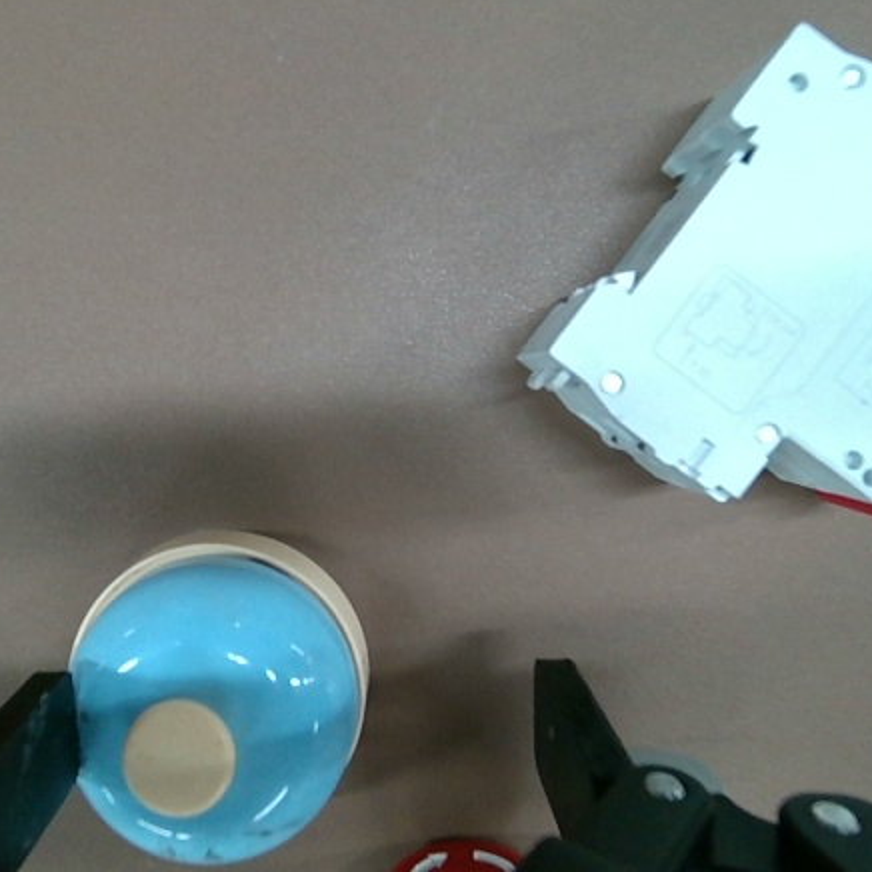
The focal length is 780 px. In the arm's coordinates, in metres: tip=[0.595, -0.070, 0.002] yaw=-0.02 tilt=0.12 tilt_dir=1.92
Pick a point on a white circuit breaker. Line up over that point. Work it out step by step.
White circuit breaker: pixel (789, 327)
Where the gripper would land: (305, 676)
Error right in the picture ≈ 0.088 m
Error up in the picture ≈ 0.071 m
Picture right, in the arm's axes = (cos(yaw), sin(yaw)) = (cos(-0.02), sin(-0.02)) = (1.000, -0.020)
Picture up, in the arm's axes = (-sin(yaw), cos(yaw)) = (0.020, 1.000)
Move = error right * picture right + error up * picture up = 0.088 * (1.000, -0.020) + 0.071 * (0.020, 1.000) = (0.089, 0.069) m
New position = tip + move = (0.595, -0.070) + (0.089, 0.069) = (0.684, -0.001) m
Length of the move = sqrt(0.089^2 + 0.069^2) = 0.113 m
Lined up to begin with (within 0.02 m)? 0.113 >= 0.02, so no
